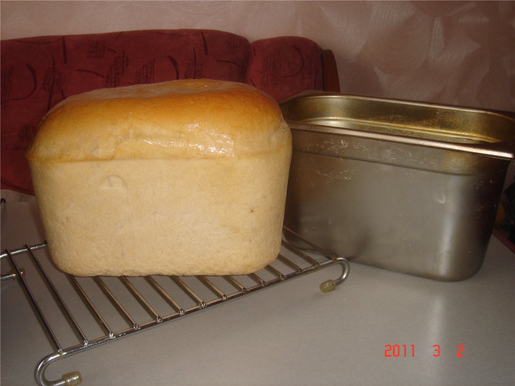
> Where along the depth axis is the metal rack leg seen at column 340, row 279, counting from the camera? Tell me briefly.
The metal rack leg seen at column 340, row 279 is at a depth of 72.2 centimetres.
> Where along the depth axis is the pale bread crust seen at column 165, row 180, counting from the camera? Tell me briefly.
The pale bread crust seen at column 165, row 180 is at a depth of 61.6 centimetres.
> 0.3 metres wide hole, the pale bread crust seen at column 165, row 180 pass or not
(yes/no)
yes
